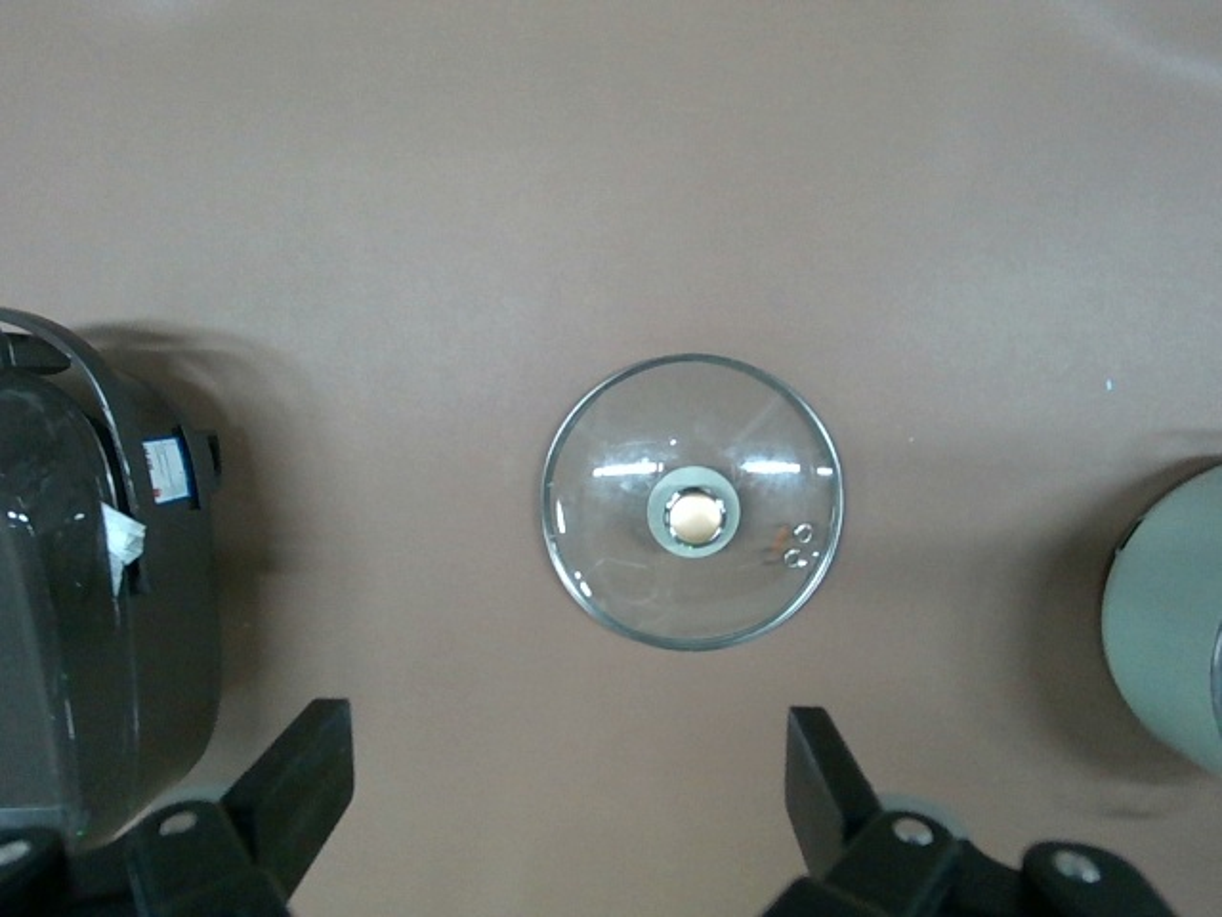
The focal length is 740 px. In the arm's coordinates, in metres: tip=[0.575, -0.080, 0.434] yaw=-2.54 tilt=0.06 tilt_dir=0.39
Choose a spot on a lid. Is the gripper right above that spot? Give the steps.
Lid: at (694, 488)
Where the gripper would land: (635, 502)
Offset right in the image ≈ 0.045 m
Offset up in the image ≈ 0.015 m
Image right, in the arm's axes = (cos(yaw), sin(yaw)) = (cos(-2.54), sin(-2.54)) = (-0.824, -0.566)
Image up, in the arm's axes = (-sin(yaw), cos(yaw)) = (0.566, -0.824)
Move = offset right × image right + offset up × image up = 0.045 × (-0.824, -0.566) + 0.015 × (0.566, -0.824) = (-0.029, -0.038) m
Target = tip + move = (0.575, -0.080) + (-0.029, -0.038) = (0.546, -0.118) m
Length of the move = √((-0.029)² + (-0.038)²) = 0.048 m
Lined up (within 0.02 m)? 0.048 ≥ 0.02, so no
